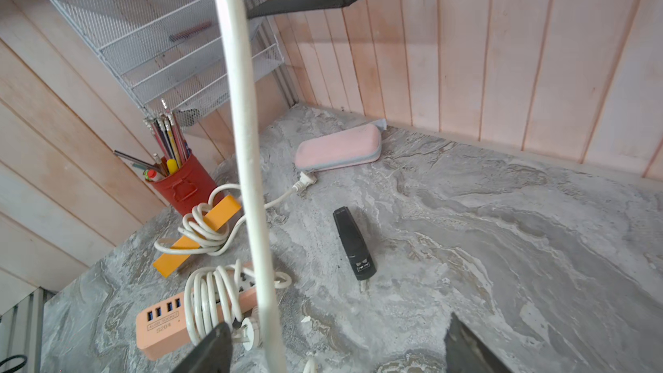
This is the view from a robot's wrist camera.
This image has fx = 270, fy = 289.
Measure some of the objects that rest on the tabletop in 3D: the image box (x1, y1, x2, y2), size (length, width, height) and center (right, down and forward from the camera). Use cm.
black handheld device: [333, 207, 376, 281]; [9.8, 2.9, 4.4]; [2.9, 7.0, 38.3] cm

